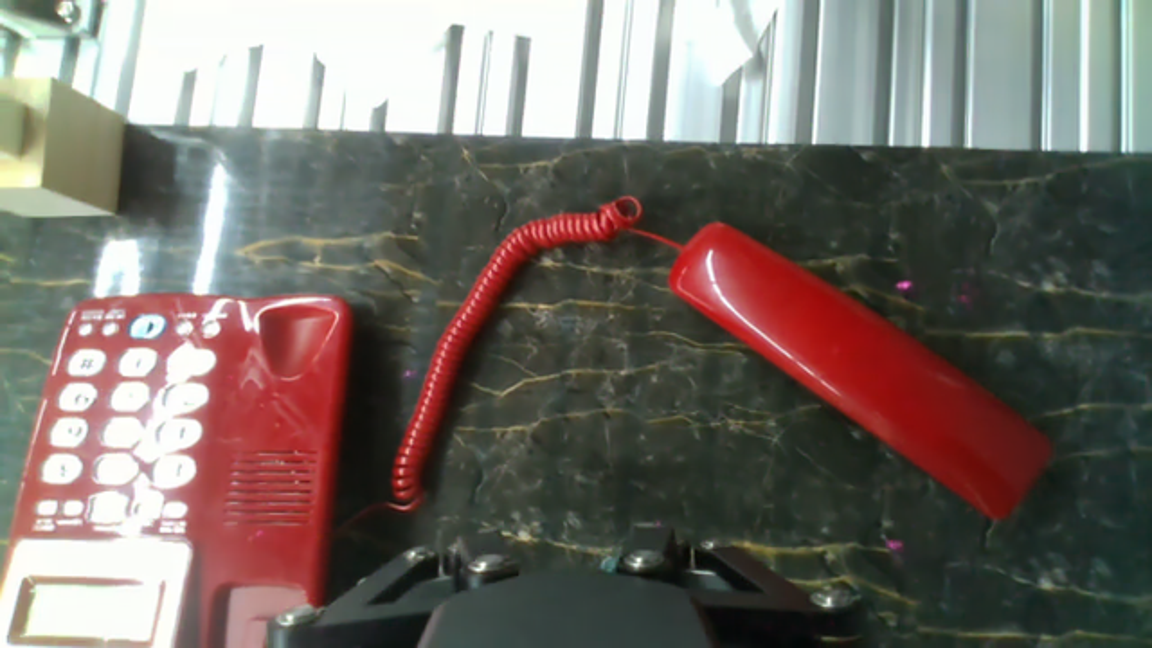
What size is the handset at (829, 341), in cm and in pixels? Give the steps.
Real size ≈ 19.2 cm
Edge pixels: (690, 242), (1031, 484)
Size in pixels = √((1031 - 690)² + (484 - 242)²) = 418 px
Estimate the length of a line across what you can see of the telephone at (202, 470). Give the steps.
Real size ≈ 15.7 cm
Edge pixels: (25, 468), (333, 473)
Size in pixels = √((333 - 25)² + (473 - 468)²) = 308 px
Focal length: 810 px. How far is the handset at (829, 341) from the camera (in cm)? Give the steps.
Depth = focal length × real size / size in pixels = 810 × 19.2 / 418 = 37.2 cm
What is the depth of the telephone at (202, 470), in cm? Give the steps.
Depth = focal length × real size / size in pixels = 810 × 15.7 / 308 = 41.3 cm
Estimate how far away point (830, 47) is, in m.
0.442
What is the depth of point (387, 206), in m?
0.456
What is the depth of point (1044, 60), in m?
0.429
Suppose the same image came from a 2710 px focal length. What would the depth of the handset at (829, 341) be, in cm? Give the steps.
Depth = focal length × real size / size in pixels = 2710 × 19.2 / 418 = 124.5 cm
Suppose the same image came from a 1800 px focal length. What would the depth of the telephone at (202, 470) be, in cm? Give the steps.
Depth = focal length × real size / size in pixels = 1800 × 15.7 / 308 = 91.8 cm
